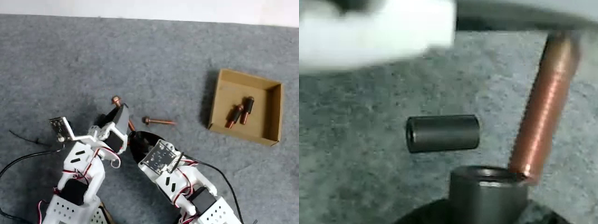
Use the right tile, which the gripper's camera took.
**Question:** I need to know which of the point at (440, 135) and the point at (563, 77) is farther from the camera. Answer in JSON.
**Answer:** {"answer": "point at (440, 135)"}

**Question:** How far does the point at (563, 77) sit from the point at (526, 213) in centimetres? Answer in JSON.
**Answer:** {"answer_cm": 3.4}

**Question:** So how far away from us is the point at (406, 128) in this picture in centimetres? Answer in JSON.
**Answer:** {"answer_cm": 24.9}

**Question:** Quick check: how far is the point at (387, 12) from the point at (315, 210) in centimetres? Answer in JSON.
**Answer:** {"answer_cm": 15.8}

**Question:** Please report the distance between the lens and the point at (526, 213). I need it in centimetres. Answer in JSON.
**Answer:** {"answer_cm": 11.8}

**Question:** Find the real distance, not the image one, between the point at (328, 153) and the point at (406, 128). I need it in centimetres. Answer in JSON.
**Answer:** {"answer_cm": 3.8}

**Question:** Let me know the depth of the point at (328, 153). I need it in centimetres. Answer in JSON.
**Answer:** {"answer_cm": 23.4}

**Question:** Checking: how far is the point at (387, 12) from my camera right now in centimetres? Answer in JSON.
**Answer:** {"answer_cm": 7.1}

